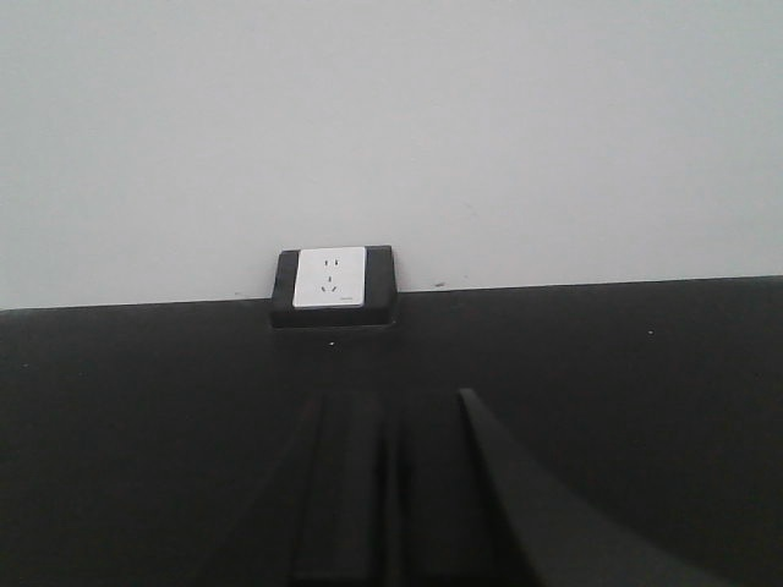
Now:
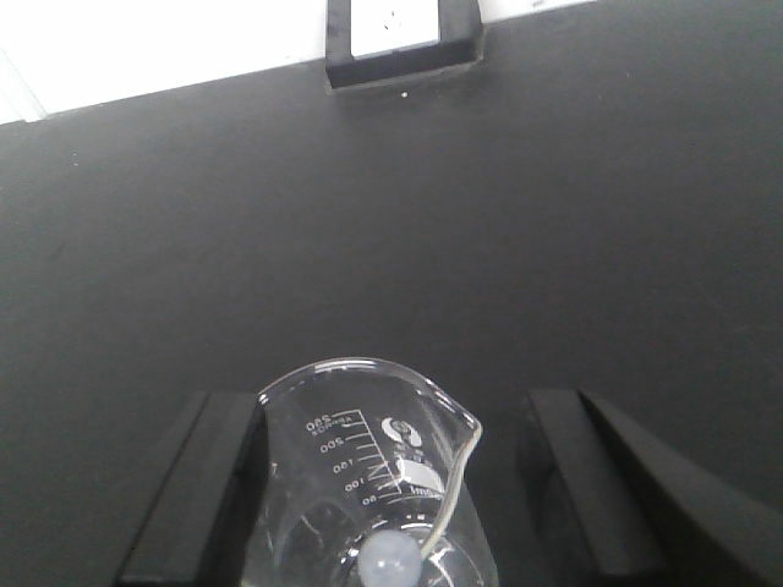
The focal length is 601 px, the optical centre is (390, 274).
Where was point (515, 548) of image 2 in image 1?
out of view
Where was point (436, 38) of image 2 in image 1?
[361, 302]
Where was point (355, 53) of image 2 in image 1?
[296, 304]
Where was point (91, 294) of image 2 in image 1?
[35, 495]
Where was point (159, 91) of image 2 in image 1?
[114, 305]
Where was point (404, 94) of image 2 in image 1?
[332, 343]
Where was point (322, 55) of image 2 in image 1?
[266, 297]
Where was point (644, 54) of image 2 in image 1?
[512, 339]
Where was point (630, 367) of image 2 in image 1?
out of view
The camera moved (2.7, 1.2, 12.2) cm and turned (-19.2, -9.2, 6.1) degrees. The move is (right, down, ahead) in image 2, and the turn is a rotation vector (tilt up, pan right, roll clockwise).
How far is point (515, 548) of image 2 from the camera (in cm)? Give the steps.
Same point in image 1: out of view, so can't triangulate
Depth ≈ 21.6 cm
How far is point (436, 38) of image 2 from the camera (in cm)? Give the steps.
Same point in image 1: (361, 302)
Lens distortion: small
Without the rotation = (361, 302) rotated by (19.2, 9.2, -6.1) degrees = (451, 93)
Shift in y = 93 - 38 = 55 px
Pixels from centre = 93 - 274 = -181 px
Depth = (focal length * move down - pixels from centre * move ahead) / shift = (601 * 1.2 - (-181) * 12.2) / 55 = (721.2 - (-2208.2)) / 55 = 2929.4 / 55 = 53.3 cm
